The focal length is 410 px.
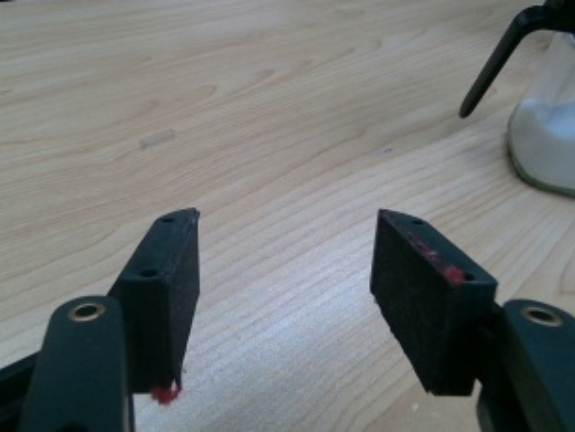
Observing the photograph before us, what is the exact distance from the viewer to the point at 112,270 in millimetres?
158

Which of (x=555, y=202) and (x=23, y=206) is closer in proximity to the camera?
(x=23, y=206)

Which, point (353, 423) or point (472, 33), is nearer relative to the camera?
point (353, 423)

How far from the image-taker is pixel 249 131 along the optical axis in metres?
0.240

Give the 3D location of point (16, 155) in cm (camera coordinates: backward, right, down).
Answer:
(-20.1, -14.2, -3.2)

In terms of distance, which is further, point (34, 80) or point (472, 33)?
point (472, 33)

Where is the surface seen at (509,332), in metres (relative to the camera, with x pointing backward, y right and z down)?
(-0.065, 0.034, 0.018)

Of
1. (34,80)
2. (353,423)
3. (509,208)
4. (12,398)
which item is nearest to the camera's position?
(12,398)

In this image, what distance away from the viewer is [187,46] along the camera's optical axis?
1.050 feet

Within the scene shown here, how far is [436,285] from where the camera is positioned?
75mm

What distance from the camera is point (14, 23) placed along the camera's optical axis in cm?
32.0

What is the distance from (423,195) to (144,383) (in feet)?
0.572

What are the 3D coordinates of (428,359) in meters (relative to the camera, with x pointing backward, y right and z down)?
(-0.078, 0.026, 0.027)

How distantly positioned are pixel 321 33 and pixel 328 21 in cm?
3.2

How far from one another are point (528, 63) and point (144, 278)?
386mm

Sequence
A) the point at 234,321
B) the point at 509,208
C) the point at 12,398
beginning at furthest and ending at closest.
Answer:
the point at 509,208 → the point at 234,321 → the point at 12,398

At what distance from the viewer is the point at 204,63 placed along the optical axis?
0.301 meters

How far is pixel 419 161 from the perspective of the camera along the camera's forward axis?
0.236 meters

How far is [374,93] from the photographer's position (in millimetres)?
291

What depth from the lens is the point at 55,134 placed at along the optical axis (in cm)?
21.8

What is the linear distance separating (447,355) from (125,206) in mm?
153

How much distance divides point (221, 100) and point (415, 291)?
0.211 m

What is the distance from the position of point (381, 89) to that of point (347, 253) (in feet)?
0.529
